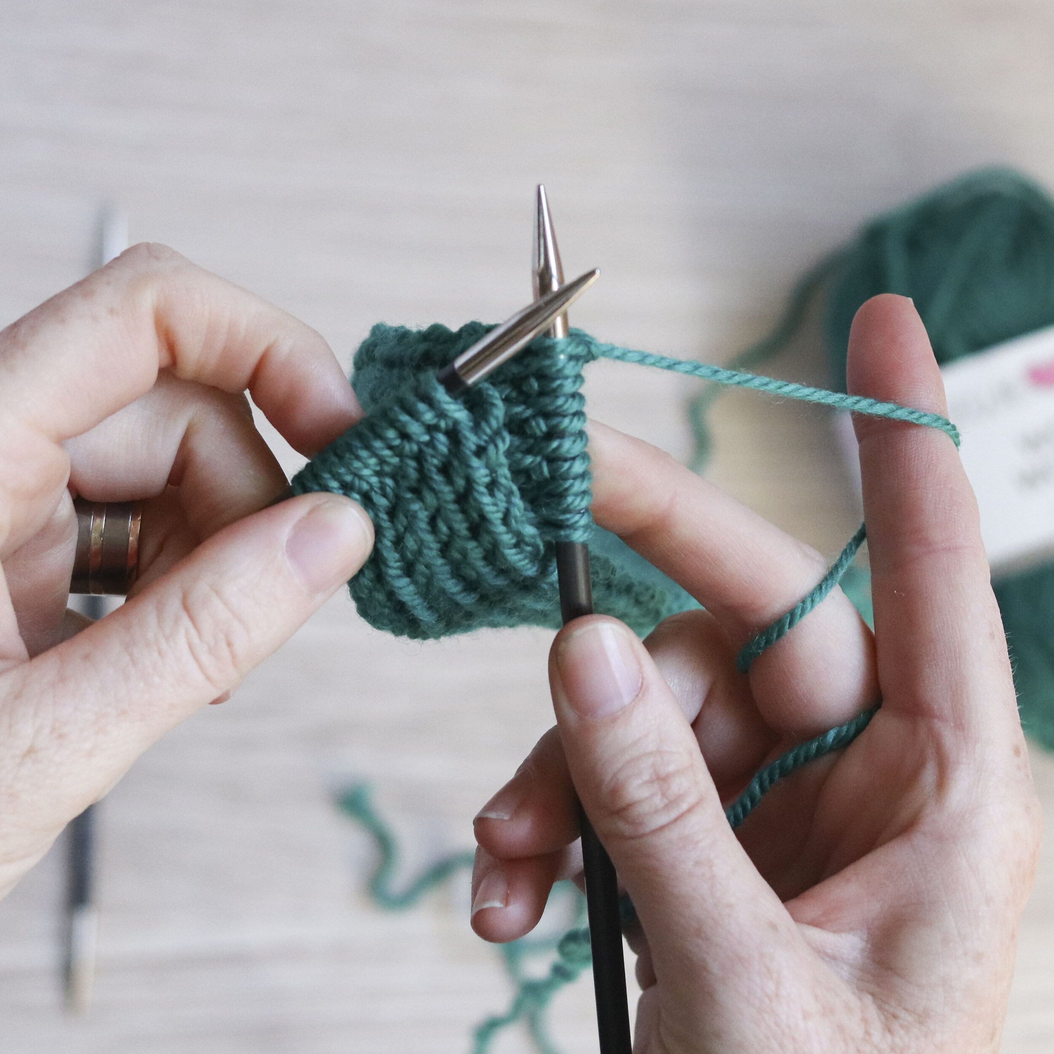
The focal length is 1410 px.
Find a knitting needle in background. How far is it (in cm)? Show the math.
Position in the image: (82, 827)
Endpoints: (76, 1011), (108, 208)
Apparent size = sqrt((108 - 76)**2 + (1011 - 208)**2) = 804 px
Physical size ~ 17.8 cm
Distance from the camera = focal length * physical size / apparent size = 1410 * 17.8 / 804 = 31.2 cm
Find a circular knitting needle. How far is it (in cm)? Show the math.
Position in the image: (512, 335)
Endpoints: (445, 386), (597, 270)
Apparent size = sqrt((597 - 445)**2 + (386 - 270)**2) = 191 px
Physical size ~ 3.1 cm
Distance from the camera = focal length * physical size / apparent size = 1410 * 3.1 / 191 = 22.9 cm
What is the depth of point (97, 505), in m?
0.275
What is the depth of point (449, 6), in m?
0.367
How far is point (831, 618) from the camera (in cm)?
27.0
